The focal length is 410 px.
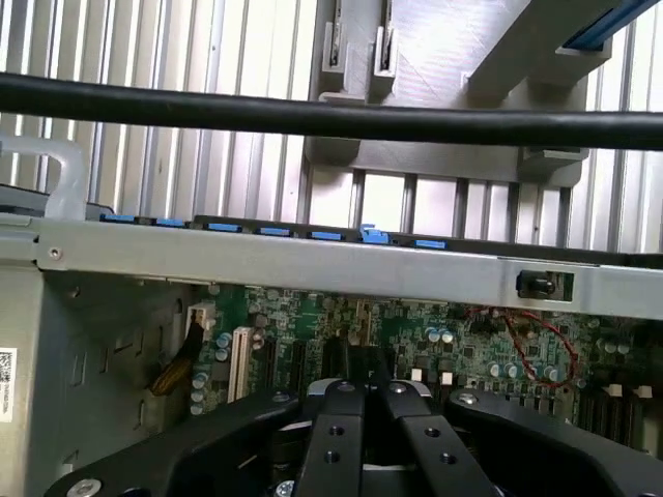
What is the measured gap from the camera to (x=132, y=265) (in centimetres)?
13.6

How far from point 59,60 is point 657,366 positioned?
0.49 metres

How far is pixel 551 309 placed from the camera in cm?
13.8

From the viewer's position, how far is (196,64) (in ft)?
1.00

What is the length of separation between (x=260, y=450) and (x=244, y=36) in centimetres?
30.0

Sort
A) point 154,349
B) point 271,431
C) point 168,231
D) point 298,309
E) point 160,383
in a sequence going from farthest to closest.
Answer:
point 298,309 > point 154,349 > point 160,383 > point 168,231 > point 271,431

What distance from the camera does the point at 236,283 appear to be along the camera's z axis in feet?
0.45

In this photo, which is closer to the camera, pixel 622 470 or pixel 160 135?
pixel 622 470

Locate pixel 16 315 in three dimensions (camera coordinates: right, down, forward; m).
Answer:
(-0.109, 0.022, 0.140)

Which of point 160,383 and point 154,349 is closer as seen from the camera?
point 160,383

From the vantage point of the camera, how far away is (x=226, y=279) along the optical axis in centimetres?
13.6

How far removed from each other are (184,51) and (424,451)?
1.059 feet

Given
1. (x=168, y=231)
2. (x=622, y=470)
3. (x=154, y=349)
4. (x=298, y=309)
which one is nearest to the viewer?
(x=622, y=470)

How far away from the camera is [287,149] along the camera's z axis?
30.8cm

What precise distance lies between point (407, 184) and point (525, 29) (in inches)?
4.82

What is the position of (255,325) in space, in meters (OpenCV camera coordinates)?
(-0.053, 0.051, 0.288)

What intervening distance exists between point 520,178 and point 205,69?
0.25 meters

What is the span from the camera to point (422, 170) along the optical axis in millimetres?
305

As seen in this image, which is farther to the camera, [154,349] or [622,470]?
[154,349]

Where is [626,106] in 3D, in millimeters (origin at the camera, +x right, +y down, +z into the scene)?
(230, -114, 313)

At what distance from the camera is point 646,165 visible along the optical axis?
31.2 cm

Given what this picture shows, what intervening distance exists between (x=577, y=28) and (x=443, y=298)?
0.592 feet

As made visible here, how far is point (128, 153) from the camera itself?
0.31 m
